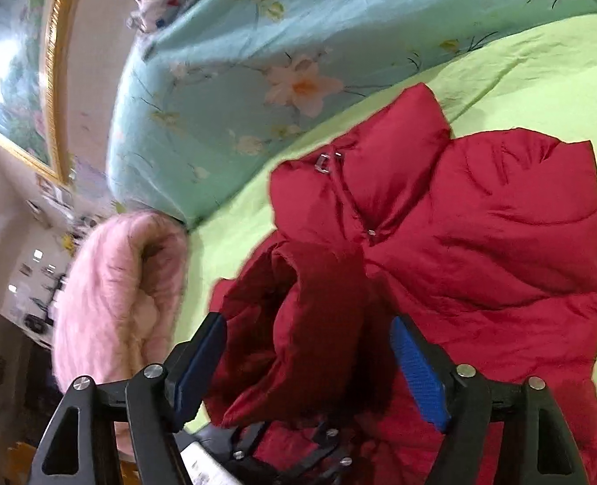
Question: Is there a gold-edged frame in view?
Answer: Yes, at the upper left.

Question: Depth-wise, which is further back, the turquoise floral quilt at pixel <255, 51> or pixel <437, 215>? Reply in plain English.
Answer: Farther: the turquoise floral quilt at pixel <255, 51>

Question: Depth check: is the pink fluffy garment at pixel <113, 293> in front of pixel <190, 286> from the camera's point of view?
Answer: yes

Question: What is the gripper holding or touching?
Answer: It appears to have a bunched-up fold of red fabric between its jaws.

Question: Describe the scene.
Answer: A red padded garment with a zipper lies on a light green surface, with a robot gripper reaching in from the bottom. Behind it is a turquoise floral fabric, and a fluffy pink item sits to the left. A gold-edged frame and a cluttered, blurry room are visible in the background.

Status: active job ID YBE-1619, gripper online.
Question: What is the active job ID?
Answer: The active job ID is YBE-1619.

